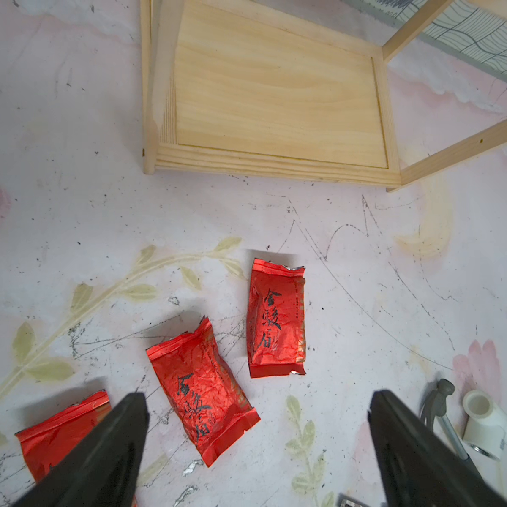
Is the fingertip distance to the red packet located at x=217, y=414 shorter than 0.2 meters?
yes
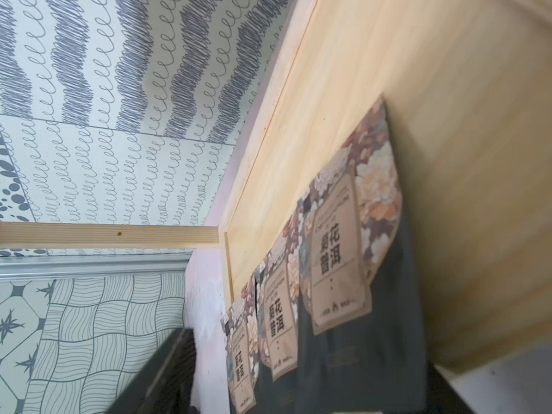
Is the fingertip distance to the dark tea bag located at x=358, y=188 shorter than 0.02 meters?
no
